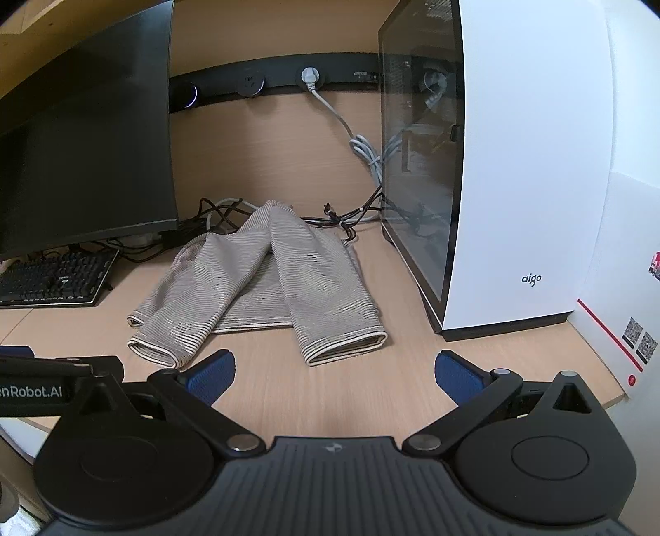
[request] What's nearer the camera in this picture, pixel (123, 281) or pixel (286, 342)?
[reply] Pixel (286, 342) is nearer.
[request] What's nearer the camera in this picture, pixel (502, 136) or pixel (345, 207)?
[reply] Pixel (502, 136) is nearer.
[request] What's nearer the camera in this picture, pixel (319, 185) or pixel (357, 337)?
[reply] Pixel (357, 337) is nearer.
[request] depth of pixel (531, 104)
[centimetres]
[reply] Roughly 21.2 cm.
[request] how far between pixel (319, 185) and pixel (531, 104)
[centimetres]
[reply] That's roughly 48.9 cm.
